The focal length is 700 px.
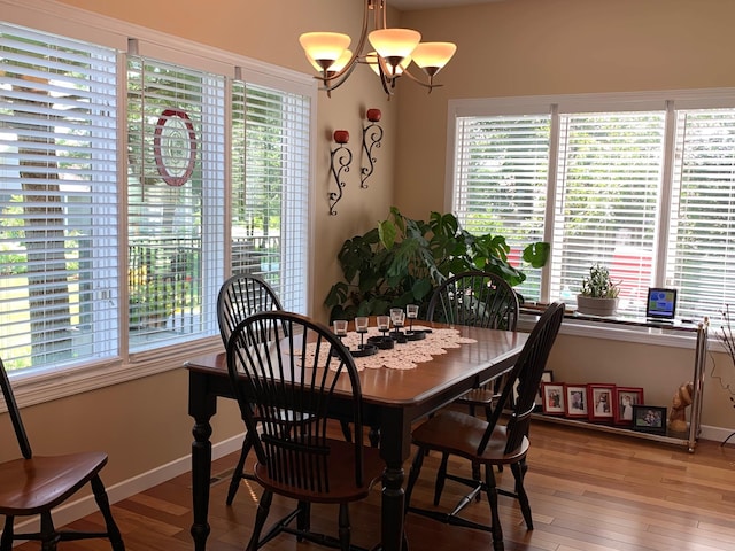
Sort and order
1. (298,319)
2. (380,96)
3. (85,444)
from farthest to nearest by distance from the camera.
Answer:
(380,96)
(85,444)
(298,319)

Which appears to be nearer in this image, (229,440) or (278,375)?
(278,375)

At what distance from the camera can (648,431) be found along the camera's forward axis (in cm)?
429

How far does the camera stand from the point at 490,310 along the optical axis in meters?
3.79

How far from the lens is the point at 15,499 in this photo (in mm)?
2150

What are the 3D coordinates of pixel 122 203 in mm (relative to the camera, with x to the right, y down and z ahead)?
(-1097, -321, 3137)

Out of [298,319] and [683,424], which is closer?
[298,319]

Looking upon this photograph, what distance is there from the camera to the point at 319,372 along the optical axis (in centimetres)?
257

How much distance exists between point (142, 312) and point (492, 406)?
1.79 m

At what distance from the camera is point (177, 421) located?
11.6 feet

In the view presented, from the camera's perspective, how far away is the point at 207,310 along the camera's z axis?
147 inches

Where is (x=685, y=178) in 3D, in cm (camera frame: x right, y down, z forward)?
(200, -61, 443)

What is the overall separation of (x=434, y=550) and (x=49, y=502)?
4.88 ft

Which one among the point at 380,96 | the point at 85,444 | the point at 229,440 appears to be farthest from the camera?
the point at 380,96

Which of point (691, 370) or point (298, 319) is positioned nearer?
point (298, 319)

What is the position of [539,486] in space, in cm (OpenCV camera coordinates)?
(87, 106, 354)

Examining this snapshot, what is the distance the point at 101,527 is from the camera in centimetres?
296

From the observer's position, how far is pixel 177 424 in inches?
140

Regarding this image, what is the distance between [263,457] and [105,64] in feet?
5.97

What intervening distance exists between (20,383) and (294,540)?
4.16ft

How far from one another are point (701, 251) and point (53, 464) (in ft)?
12.6

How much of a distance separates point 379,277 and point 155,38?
2.11 m

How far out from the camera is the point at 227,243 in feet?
12.5
